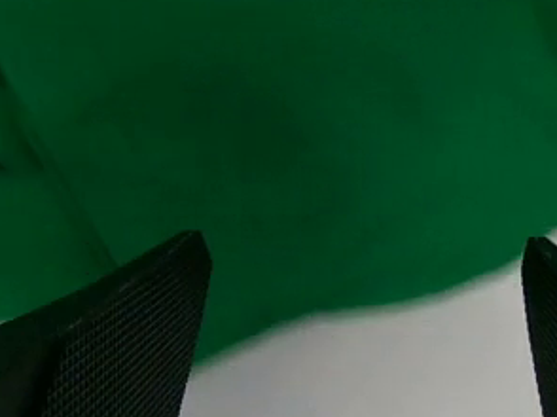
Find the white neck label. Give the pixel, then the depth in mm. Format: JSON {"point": null, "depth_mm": null}
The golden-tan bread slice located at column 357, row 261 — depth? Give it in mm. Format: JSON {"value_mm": null}
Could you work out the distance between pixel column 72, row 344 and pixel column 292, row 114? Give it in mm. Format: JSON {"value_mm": 150}
